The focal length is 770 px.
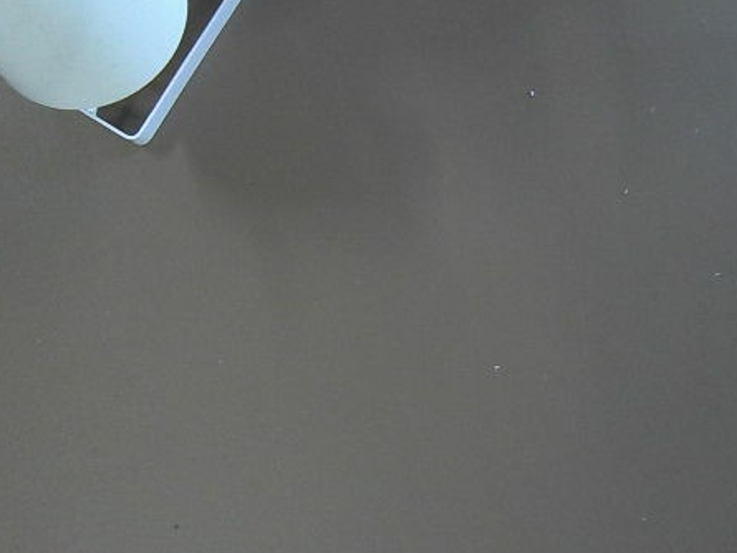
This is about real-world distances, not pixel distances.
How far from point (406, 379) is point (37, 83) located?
200mm

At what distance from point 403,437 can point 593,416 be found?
0.093 metres

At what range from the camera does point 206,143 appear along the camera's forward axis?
377 mm

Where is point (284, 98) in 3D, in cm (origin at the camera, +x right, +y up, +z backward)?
(-4.0, 8.6, -37.6)

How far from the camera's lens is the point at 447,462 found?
0.369 metres

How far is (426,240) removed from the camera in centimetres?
37.2

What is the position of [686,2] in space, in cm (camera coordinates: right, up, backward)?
(15.7, 13.6, -37.1)

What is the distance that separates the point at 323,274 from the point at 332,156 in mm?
57

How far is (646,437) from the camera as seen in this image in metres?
0.365

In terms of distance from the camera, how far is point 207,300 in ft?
1.230

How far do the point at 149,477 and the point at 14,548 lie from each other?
7.1 cm

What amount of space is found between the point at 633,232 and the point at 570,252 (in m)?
0.033

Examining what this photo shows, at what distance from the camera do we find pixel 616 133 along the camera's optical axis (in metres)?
0.370

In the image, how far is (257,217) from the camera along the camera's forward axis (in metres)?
0.375

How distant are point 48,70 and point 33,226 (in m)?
0.128

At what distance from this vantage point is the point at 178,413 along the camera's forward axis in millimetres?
374

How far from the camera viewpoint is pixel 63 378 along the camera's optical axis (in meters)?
0.376

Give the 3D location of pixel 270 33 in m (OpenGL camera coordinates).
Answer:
(-0.047, 0.117, -0.378)
